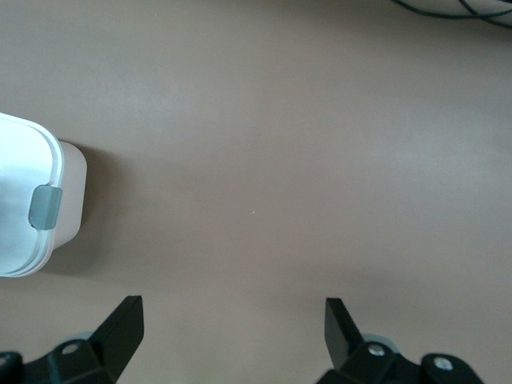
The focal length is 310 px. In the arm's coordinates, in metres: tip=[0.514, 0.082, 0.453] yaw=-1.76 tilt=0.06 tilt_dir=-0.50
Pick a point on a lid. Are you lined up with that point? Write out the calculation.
Lid: at (30, 151)
Spot straight below the gripper: (246, 209)
Offset right in the image: about -0.310 m
Offset up in the image: about 0.109 m
Image right, in the arm's axes = (cos(yaw), sin(yaw)) = (cos(-1.76), sin(-1.76)) = (-0.188, -0.982)
Image up, in the arm's axes = (-sin(yaw), cos(yaw)) = (0.982, -0.188)
Move = offset right * image right + offset up * image up = -0.310 * (-0.188, -0.982) + 0.109 * (0.982, -0.188) = (0.165, 0.284) m
New position = tip + move = (0.514, 0.082) + (0.165, 0.284) = (0.679, 0.366) m
Length of the move = sqrt(0.165^2 + 0.284^2) = 0.328 m
Lined up (within 0.02 m)? 0.328 >= 0.02, so no
